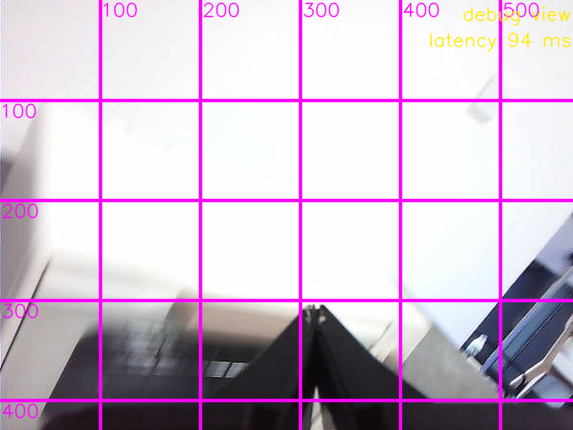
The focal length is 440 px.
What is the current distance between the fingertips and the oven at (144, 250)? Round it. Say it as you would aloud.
seventeen centimetres
